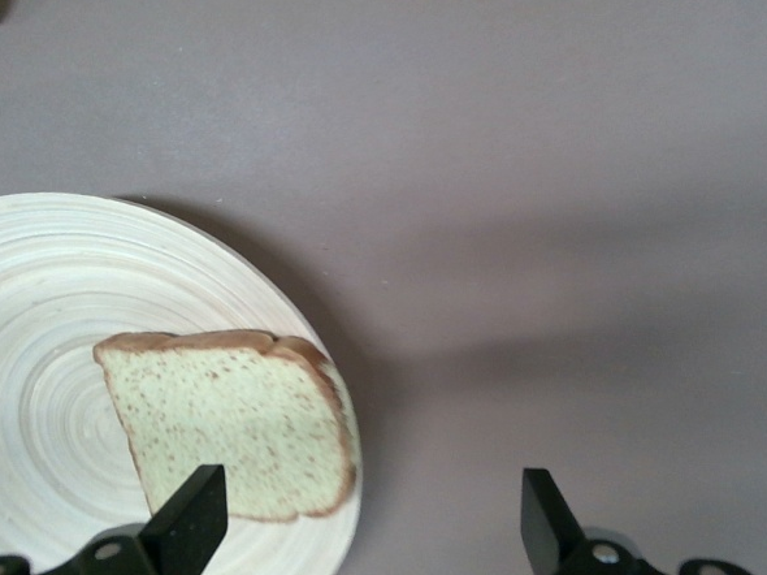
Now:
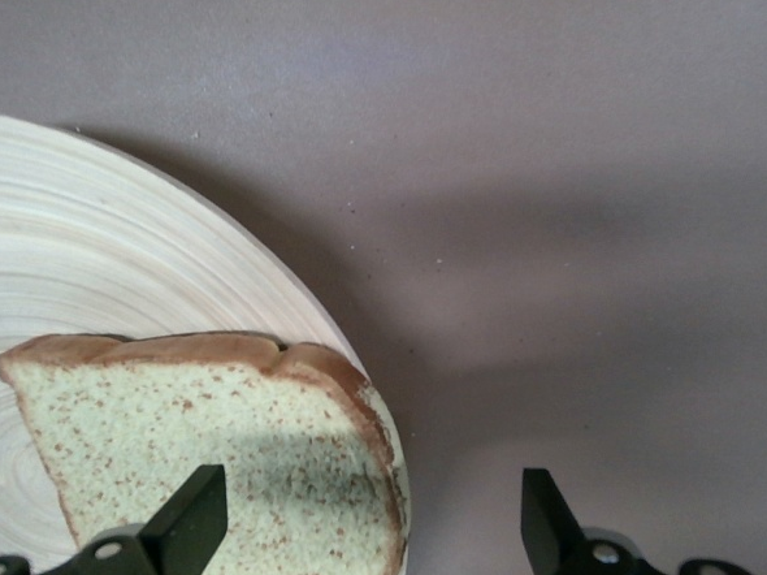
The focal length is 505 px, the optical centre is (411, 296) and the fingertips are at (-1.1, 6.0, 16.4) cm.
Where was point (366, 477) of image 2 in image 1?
[326, 421]
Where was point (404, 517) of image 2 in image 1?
[352, 448]
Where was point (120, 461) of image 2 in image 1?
[170, 415]
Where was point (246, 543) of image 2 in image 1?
[252, 470]
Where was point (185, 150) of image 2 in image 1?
[213, 209]
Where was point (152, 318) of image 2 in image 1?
[191, 320]
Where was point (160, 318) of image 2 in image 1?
[196, 320]
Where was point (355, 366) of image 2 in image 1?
[320, 350]
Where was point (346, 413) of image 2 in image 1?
[312, 378]
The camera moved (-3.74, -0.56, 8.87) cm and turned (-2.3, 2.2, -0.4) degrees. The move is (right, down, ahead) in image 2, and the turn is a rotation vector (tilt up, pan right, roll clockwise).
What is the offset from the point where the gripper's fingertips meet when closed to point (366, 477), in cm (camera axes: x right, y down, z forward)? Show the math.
Match in image 1: (326, 421)
Lens distortion: small
With the camera's turn undone = (326, 421) rotated by (2.3, -2.2, 0.4) degrees = (306, 400)
Disparity in y = 400 - 477 = -77 px
Pixels from centre = 400 - 296 = 104 px
Depth = (focal length * move down - pixels from centre * move ahead) / disparity = (505 * (-0.56) - 104 * 8.87) / (-77) = (-282.8 - 922.48) / (-77) = -1205.28 / (-77) = 15.7 cm
Right of the camera = (x - centre x) * depth / focal length = (366 - 411) * 15.7 / 505 = -1.4 cm
Down from the camera = (y - centre y) * depth / focal length = (477 - 296) * 15.7 / 505 = 5.6 cm
Offset = (right, down, depth) - fingertips = (-1.4, 5.6, 15.7) - (-1.1, 6.0, 16.4) = (-0.3, -0.4, -0.7) cm
Between the fingers? yes
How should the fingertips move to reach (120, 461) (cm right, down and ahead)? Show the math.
Match in image 1: (170, 415)
Lens distortion: small
With the camera's turn undone = (170, 415) rotated by (2.3, -2.2, 0.4) degrees = (147, 394)
Disparity in y = 394 - 461 = -67 px
Pixels from centre = 394 - 296 = 98 px
Depth = (focal length * move down - pixels from centre * move ahead) / disparity = (505 * (-0.56) - 98 * 8.87) / (-67) = (-282.8 - 869.26) / (-67) = -1152.06 / (-67) = 17.2 cm
Right of the camera = (x - centre x) * depth / focal length = (120 - 411) * 17.2 / 505 = -9.9 cm
Down from the camera = (y - centre y) * depth / focal length = (461 - 296) * 17.2 / 505 = 5.6 cm
Offset = (right, down, depth) - fingertips = (-9.9, 5.6, 17.2) - (-1.1, 6.0, 16.4) = (-8.8, -0.4, 0.8) cm
Between the fingers? no
